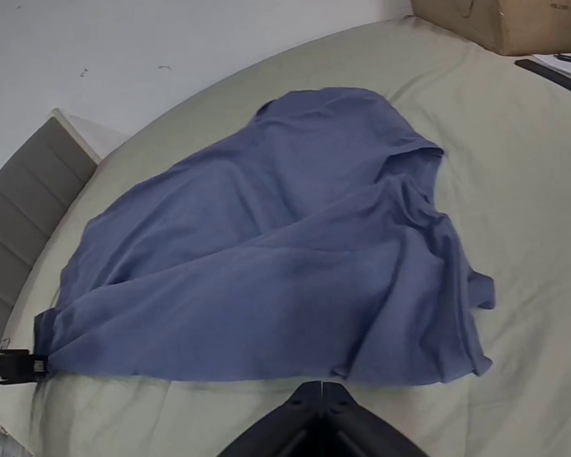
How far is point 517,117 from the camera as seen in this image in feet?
0.792

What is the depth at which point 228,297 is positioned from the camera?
0.685 feet

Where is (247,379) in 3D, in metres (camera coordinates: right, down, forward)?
(-0.028, 0.104, 0.180)

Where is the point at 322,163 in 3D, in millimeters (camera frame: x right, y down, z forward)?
(38, -68, 295)

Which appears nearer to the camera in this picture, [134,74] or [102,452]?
[102,452]

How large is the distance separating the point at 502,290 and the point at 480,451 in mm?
103

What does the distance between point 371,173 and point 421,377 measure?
0.609 ft

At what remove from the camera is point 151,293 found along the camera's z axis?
0.250 metres

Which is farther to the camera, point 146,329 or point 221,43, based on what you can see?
point 221,43

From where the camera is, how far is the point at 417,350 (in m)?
0.140

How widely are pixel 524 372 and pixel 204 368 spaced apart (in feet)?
0.720

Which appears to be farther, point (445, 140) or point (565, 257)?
point (445, 140)

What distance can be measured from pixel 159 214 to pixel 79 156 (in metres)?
1.139

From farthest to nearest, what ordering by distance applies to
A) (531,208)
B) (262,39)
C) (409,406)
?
(262,39)
(531,208)
(409,406)

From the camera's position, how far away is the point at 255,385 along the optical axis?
0.182 m

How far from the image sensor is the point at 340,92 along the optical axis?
34.9 centimetres

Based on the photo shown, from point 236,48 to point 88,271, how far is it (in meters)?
0.899

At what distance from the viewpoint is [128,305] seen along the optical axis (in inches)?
10.05

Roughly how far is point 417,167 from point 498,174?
77 millimetres

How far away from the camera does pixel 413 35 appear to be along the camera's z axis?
1.836ft

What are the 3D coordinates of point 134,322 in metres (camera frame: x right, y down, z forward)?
(-0.147, 0.085, 0.241)

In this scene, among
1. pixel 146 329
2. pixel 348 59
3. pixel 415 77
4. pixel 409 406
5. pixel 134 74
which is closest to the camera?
pixel 409 406

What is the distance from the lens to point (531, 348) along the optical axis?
11.5cm
